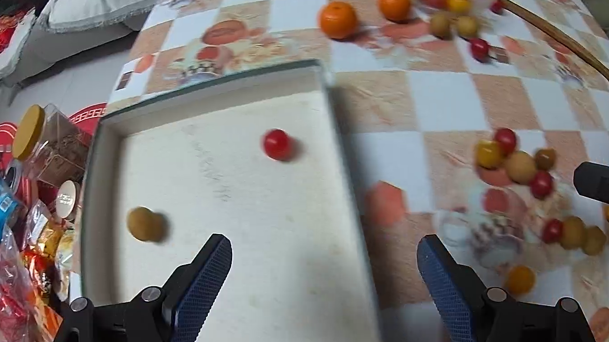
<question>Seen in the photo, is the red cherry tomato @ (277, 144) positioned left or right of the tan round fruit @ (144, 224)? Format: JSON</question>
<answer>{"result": "right"}</answer>
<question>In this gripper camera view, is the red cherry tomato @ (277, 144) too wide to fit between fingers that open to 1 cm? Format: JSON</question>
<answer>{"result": true}</answer>
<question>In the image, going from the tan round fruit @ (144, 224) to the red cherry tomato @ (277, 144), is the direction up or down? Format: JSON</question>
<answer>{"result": "up"}</answer>
